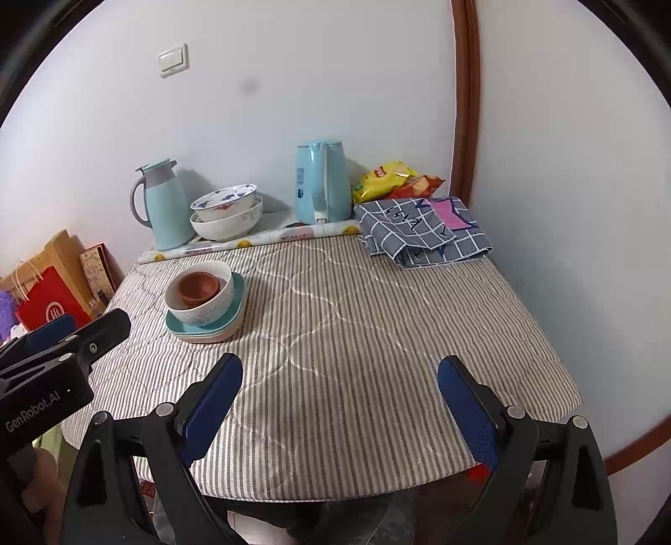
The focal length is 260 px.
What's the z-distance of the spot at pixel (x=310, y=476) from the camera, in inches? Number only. 8.9
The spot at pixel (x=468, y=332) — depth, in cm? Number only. 36.6
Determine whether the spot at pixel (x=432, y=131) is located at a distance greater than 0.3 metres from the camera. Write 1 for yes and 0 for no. 1
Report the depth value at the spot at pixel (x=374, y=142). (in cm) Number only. 64.3
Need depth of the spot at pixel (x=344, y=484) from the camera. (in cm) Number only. 21.9
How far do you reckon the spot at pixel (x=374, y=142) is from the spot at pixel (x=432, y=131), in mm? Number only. 184
